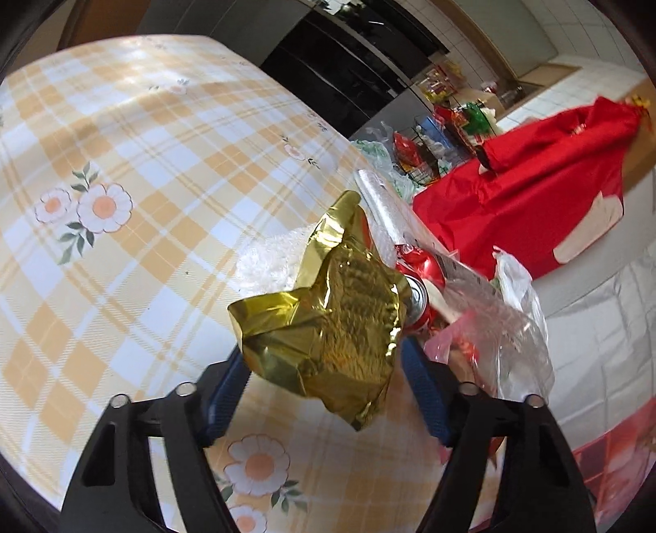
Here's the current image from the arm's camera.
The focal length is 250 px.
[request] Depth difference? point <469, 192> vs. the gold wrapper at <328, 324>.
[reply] ~494 millimetres
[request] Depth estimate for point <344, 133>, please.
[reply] ~1676 millimetres
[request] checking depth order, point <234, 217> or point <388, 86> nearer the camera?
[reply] Point <234, 217>
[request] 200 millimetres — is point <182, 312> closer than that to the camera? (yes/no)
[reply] Yes
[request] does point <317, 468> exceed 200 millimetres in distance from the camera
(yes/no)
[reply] No
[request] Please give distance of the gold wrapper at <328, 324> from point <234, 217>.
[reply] ~112 millimetres
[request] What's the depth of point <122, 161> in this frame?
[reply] ~120 millimetres
